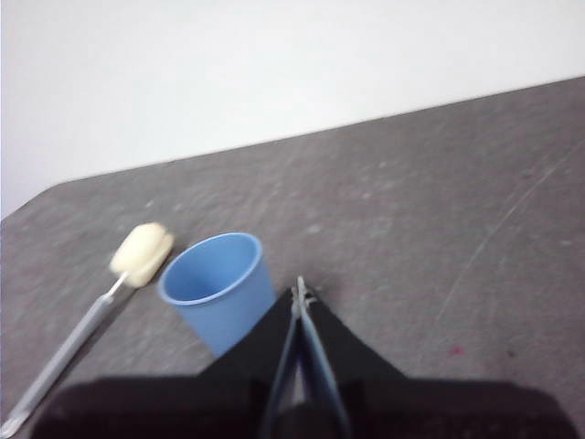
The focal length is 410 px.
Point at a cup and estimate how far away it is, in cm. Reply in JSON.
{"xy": [216, 283], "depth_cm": 37.1}
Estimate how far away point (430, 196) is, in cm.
49.9
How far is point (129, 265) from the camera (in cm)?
50.2
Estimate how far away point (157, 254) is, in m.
0.529
